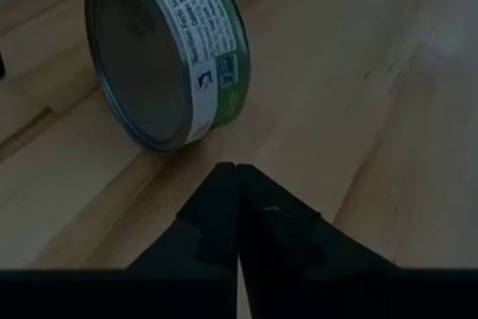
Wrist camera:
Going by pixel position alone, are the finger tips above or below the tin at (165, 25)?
In the shot, the finger tips are below the tin at (165, 25).
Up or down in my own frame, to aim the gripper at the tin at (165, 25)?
In the tool frame, the vertical direction toward the tin at (165, 25) is up.
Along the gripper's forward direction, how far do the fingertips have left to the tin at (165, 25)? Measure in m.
The axial distance from the jaws to the tin at (165, 25) is 0.056 m.
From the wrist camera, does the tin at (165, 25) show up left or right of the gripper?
In the photo, the tin at (165, 25) is found to the left of the gripper.
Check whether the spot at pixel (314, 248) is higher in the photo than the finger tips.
No.
